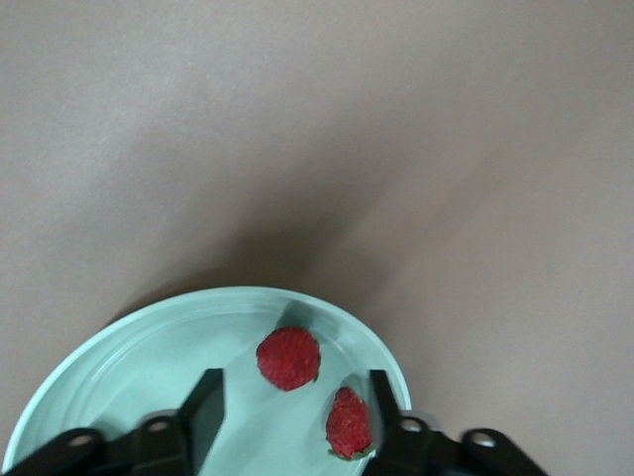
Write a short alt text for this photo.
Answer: A robot gripper reaches over a pale green plate holding two red strawberries.
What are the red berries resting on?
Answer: The red berries are on a pale mint-green plate.
The spot at (x=516, y=346) or the pale mint-green plate at (x=150, y=338), which one's closer?
Answer: the pale mint-green plate at (x=150, y=338)
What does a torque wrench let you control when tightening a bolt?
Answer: A torque wrench lets you control how much turning force is applied to the bolt.
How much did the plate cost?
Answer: I can't tell the plate's price from the photo.
What's the 3D distance the pale mint-green plate at (x=150, y=338) to the spot at (x=535, y=235)? Measure in centimetres.
Answer: ~23.2 cm
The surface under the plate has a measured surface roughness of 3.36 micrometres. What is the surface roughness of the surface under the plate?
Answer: 3.36 micrometres
